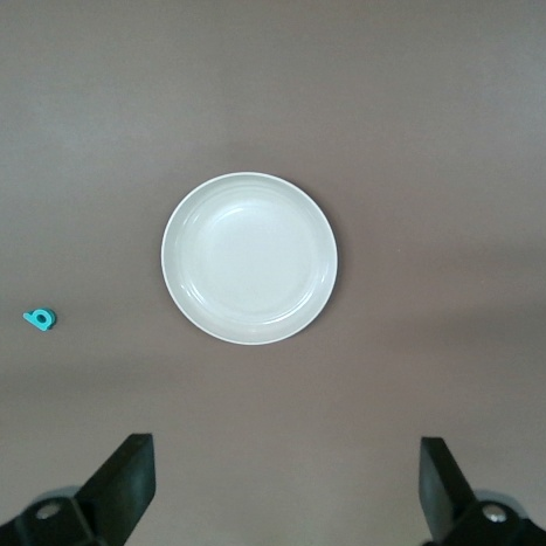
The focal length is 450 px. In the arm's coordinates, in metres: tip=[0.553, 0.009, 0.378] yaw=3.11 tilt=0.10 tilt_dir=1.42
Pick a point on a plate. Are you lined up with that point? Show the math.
Plate: pixel (249, 244)
Where the gripper would land: (312, 266)
Error right in the picture ≈ -0.073 m
Error up in the picture ≈ 0.026 m
Picture right, in the arm's axes = (cos(yaw), sin(yaw)) = (cos(3.11), sin(3.11)) = (-1.000, 0.032)
Picture up, in the arm's axes = (-sin(yaw), cos(yaw)) = (-0.032, -1.000)
Move = error right · picture right + error up · picture up = -0.073 · (-1.000, 0.032) + 0.026 · (-0.032, -1.000) = (0.072, -0.028) m
New position = tip + move = (0.553, 0.009) + (0.072, -0.028) = (0.625, -0.019) m
Length of the move = √(0.072² + (-0.028)²) = 0.077 m
Lined up (within 0.02 m)? 0.077 ≥ 0.02, so no
